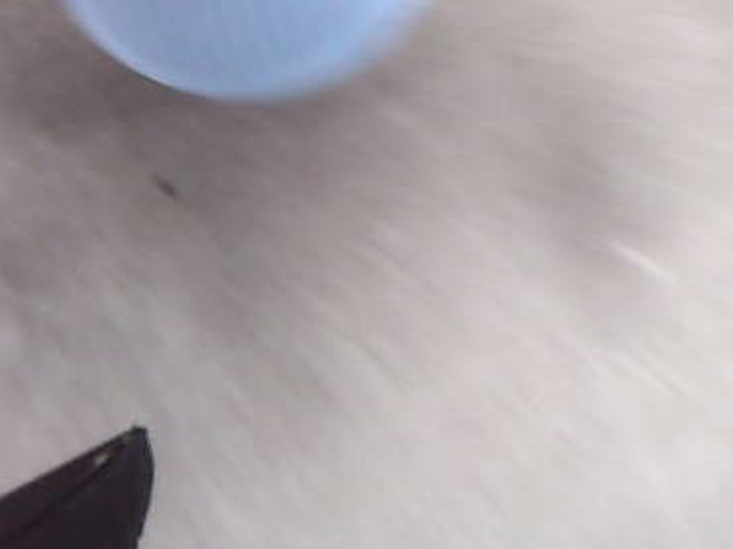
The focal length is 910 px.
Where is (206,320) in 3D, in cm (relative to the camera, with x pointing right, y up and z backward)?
(-4.4, -1.3, -25.9)

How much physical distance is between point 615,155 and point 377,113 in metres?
0.070

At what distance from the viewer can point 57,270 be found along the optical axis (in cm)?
26.0

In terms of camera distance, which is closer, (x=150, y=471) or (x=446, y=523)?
(x=150, y=471)

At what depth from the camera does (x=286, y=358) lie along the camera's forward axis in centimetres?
25.8

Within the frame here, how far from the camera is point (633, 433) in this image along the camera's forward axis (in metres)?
0.257

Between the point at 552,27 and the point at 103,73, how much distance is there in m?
0.127

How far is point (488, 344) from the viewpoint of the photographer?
0.847 feet

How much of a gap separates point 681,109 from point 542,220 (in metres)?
0.053

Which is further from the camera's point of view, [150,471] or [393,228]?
[393,228]

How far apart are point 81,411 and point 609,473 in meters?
0.147

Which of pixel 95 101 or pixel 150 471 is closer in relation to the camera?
pixel 150 471

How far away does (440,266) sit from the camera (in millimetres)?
259

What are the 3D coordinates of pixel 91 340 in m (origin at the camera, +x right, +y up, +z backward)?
(-0.074, -0.018, -0.259)

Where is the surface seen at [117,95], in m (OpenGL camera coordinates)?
(-0.068, 0.050, -0.262)

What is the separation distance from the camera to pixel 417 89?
0.860 ft

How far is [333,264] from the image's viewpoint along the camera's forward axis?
26.0 cm

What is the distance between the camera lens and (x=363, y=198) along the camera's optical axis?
26.1cm

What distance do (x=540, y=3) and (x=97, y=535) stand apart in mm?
202

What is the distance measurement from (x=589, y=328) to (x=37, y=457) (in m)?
0.155

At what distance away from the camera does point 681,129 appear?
26.1 cm
